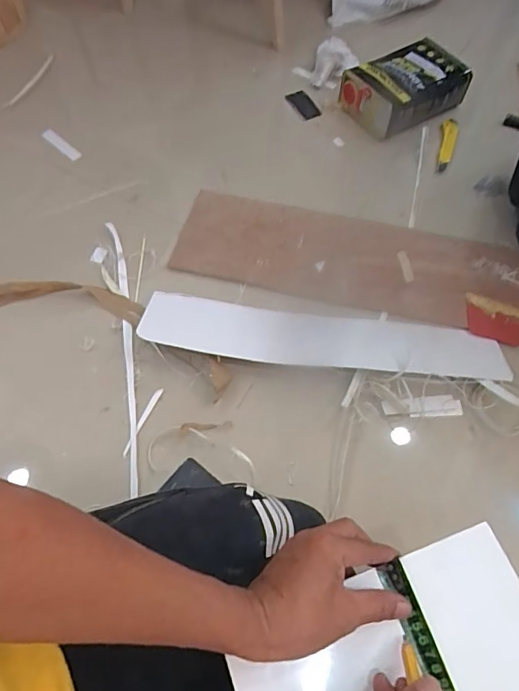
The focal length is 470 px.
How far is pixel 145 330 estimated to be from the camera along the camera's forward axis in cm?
84.4

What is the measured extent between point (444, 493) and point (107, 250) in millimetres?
719

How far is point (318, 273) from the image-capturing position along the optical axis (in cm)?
87.2

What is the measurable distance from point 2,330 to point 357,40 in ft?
3.83

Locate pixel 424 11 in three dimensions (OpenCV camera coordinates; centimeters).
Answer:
(45.3, -91.7, 129.9)

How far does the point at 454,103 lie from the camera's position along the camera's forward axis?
1.07 metres

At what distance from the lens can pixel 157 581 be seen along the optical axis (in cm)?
30.5

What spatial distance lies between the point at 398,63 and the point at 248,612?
1131 mm

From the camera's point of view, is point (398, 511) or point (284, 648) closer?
point (284, 648)

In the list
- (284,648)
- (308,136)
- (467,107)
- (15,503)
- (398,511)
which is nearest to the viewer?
(15,503)

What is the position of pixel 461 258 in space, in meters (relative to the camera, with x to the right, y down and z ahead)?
(0.381, -0.165, 0.893)

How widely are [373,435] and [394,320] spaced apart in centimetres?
22.1

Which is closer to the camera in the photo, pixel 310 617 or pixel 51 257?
pixel 310 617

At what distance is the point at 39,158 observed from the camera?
1066 millimetres

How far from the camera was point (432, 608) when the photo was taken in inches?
15.57

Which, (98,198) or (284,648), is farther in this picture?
(98,198)

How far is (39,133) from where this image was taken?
1.08 metres

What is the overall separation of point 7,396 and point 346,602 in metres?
0.66

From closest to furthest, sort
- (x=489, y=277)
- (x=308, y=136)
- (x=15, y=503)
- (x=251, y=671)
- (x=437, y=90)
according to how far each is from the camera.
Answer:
(x=15, y=503) → (x=251, y=671) → (x=489, y=277) → (x=437, y=90) → (x=308, y=136)

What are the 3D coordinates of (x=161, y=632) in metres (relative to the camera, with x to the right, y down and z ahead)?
(-0.064, 0.187, 0.308)

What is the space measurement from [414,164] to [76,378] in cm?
81.3

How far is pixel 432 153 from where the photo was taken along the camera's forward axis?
103.9 cm

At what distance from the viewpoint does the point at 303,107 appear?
112.9cm
